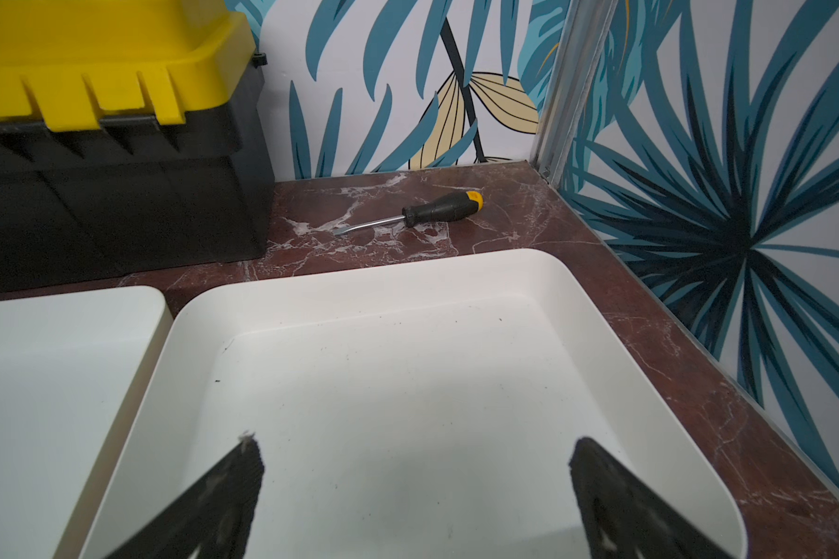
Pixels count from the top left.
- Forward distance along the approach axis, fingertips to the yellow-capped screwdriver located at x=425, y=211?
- 265mm
